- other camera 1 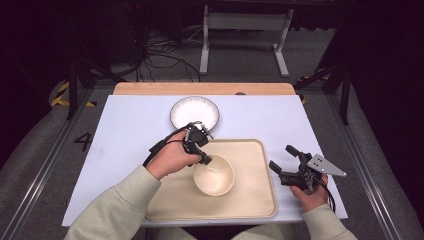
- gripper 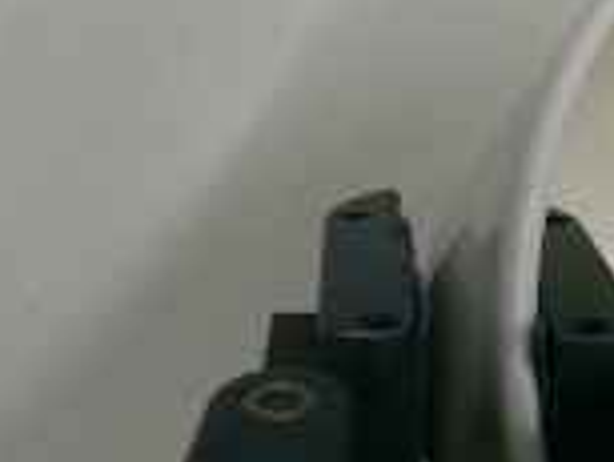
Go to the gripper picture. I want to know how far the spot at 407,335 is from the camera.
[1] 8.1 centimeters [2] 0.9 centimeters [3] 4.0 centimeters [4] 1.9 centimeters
[1]

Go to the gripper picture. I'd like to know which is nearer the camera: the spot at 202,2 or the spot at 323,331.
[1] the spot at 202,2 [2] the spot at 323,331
[2]

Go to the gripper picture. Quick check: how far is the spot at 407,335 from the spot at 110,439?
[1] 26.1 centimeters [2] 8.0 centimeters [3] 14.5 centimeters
[2]

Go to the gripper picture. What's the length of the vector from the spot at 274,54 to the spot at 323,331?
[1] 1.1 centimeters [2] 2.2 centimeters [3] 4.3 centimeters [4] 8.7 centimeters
[4]

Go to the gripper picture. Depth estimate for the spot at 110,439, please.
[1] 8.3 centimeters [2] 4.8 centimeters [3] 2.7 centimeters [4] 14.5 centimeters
[4]

